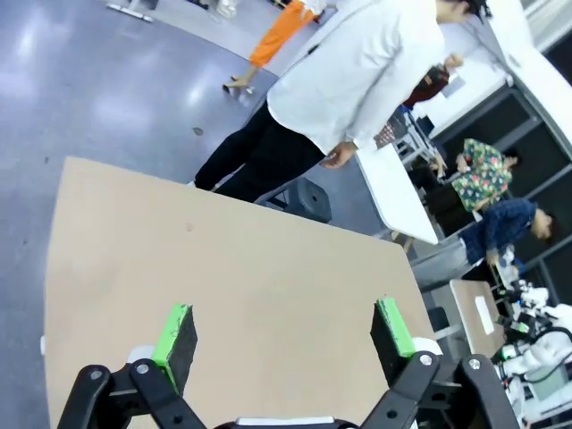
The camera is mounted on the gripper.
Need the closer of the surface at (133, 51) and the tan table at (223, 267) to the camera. Looks like the tan table at (223, 267).
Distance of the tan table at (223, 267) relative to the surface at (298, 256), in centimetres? About 22.6 cm, straight-line.
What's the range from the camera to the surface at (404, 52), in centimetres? Estimated at 78.2 cm.
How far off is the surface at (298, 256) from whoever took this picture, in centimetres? Roughly 78.8 cm from the viewpoint.
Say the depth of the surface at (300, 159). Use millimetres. The surface at (300, 159) sits about 1117 mm away.
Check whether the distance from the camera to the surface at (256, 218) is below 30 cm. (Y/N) N
